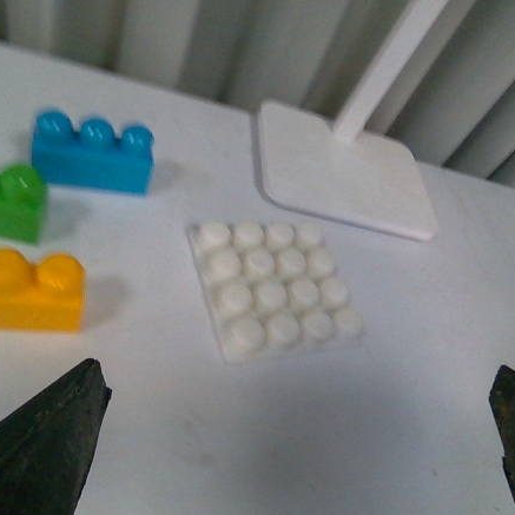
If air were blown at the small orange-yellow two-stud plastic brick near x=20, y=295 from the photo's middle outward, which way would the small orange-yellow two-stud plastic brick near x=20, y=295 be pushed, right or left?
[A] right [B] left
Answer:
[B] left
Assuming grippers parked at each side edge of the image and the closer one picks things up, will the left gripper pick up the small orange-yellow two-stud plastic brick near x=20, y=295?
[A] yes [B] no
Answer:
[A] yes
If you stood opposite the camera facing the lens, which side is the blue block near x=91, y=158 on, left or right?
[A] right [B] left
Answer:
[A] right
